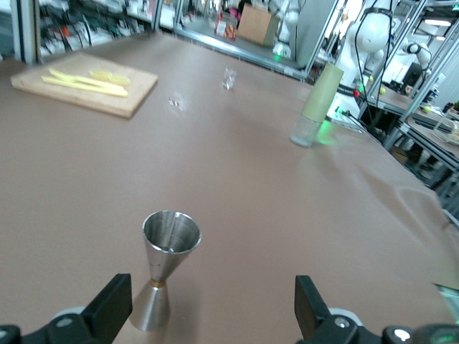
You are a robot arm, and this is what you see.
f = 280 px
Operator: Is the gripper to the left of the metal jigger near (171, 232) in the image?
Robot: no
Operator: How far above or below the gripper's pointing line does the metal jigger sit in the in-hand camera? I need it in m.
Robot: 0.005 meters up
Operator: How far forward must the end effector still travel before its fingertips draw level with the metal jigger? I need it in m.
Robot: 0.080 meters
